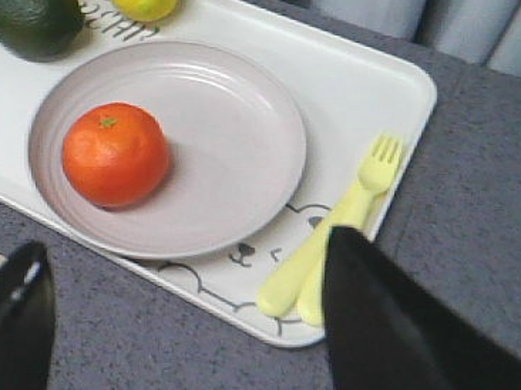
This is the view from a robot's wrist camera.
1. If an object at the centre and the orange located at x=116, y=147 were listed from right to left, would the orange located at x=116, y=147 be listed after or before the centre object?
After
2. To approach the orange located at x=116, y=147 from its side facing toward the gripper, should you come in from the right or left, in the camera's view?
Right
